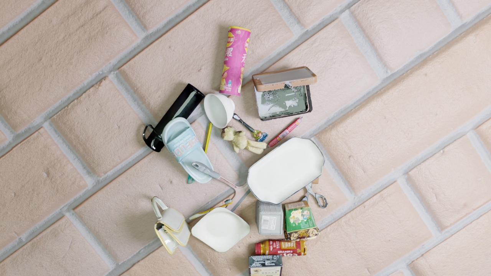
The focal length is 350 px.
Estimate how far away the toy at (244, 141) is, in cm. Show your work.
Edges: (222, 131), (261, 153)
True span parallel to the image plane ≈ 15.0 cm
Span in the image = √((261 - 222)² + (153 - 131)²) = 45 px
Distance = focal length × true span / span in the image = 350 × 15.0 / 45 = 116.7 cm
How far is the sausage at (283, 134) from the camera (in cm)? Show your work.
Edges: (268, 146), (302, 117)
True span parallel to the image plane ≈ 14.9 cm
Span in the image = √((302 - 268)² + (146 - 117)²) = 45 px
Distance = focal length × true span / span in the image = 350 × 14.9 / 45 = 115.9 cm
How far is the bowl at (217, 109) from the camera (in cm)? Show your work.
Edges: (219, 93), (219, 128)
True span parallel to the image plane ≈ 11.3 cm
Span in the image = 128 - 93 = 35 px
Distance = focal length × true span / span in the image = 350 × 11.3 / 35 = 113.0 cm
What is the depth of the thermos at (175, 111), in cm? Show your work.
Edges: (194, 87), (146, 145)
True span parallel to the image plane ≈ 24.7 cm
Span in the image = √((194 - 146)² + (145 - 87)²) = 75 px
Distance = focal length × true span / span in the image = 350 × 24.7 / 75 = 115.3 cm
